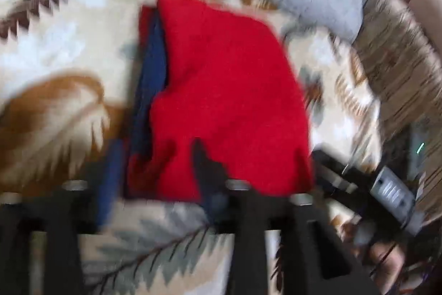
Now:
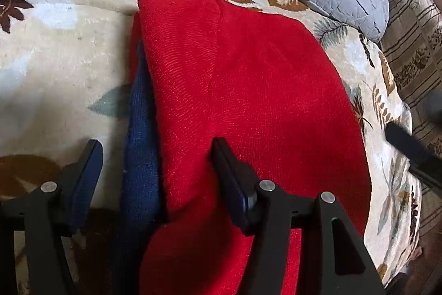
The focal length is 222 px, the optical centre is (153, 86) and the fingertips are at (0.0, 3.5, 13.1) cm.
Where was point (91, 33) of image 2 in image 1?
[115, 13]
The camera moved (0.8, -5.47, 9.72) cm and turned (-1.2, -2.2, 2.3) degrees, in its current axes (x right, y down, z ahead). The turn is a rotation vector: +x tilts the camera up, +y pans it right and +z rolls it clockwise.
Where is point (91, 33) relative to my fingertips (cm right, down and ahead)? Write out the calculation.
In image 1: (115, 13)
Lens distortion: small
With the camera's turn undone = (115, 13) rotated by (1.2, 2.2, -2.3) degrees = (120, 10)
Parallax in x = 120 - 91 = 29 px
Pixels from centre = 120 - 153 = -33 px
Depth = (focal length · move right - pixels from centre · move ahead) / parallax = (222 · 0.8 - (-33) · 9.72) / 29 = (177.6 - (-320.76)) / 29 = 498.36 / 29 = 17.2 cm
Right of the camera ≈ -5.1 cm
Down from the camera ≈ -4.3 cm
Offset = (right, down, depth) - fingertips = (-5.1, -4.3, 17.2) - (0.0, 3.5, 13.1) = (-5.1, -7.8, 4.1) cm
Between the fingers? no
